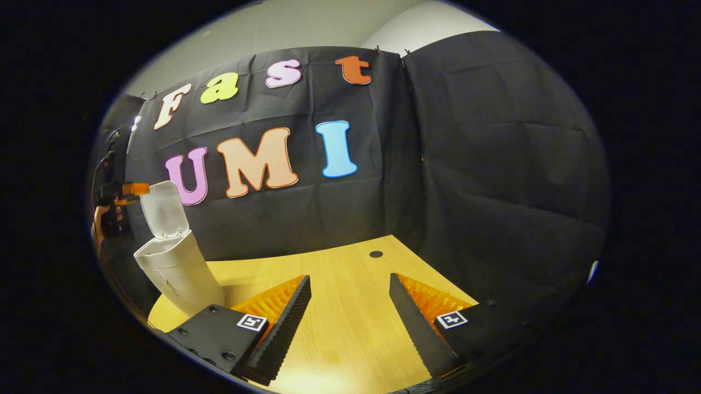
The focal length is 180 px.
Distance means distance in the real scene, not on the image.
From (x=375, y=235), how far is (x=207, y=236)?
0.90 meters

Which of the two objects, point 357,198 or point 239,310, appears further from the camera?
point 357,198

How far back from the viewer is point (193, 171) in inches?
24.80

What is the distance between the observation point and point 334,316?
397mm

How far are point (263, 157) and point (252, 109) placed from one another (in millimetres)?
287

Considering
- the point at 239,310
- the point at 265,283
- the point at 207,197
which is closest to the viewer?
the point at 239,310

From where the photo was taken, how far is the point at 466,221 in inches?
27.29

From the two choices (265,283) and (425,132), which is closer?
(265,283)

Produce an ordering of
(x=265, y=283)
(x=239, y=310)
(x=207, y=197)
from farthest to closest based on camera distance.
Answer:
(x=207, y=197) > (x=265, y=283) > (x=239, y=310)

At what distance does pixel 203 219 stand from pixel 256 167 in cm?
41.7

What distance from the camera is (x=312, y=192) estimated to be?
78.7 centimetres

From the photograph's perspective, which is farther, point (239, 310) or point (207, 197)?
point (207, 197)

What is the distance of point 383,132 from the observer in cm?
76.4

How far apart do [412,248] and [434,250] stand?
5.26 inches

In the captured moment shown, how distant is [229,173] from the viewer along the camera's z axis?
0.68 meters

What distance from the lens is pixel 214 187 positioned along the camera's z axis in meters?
0.69

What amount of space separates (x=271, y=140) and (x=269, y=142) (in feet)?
0.04

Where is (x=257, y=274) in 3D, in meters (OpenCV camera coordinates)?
(-0.336, 0.268, 0.617)

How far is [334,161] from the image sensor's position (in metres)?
0.77

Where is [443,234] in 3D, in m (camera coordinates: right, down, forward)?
(0.534, 0.119, 0.847)

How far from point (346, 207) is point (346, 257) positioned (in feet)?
0.88

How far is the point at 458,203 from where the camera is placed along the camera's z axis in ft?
2.37

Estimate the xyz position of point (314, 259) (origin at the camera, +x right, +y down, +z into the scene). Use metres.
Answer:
(-0.114, 0.207, 0.706)
